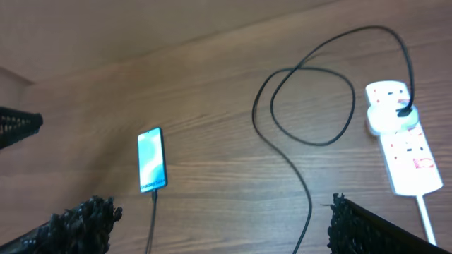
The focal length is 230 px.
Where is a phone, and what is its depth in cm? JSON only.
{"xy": [151, 151], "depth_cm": 59.0}
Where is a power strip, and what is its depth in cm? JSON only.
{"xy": [414, 177], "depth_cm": 36.3}
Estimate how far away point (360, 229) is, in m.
0.077
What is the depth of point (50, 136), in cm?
77.7
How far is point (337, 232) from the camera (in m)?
0.092
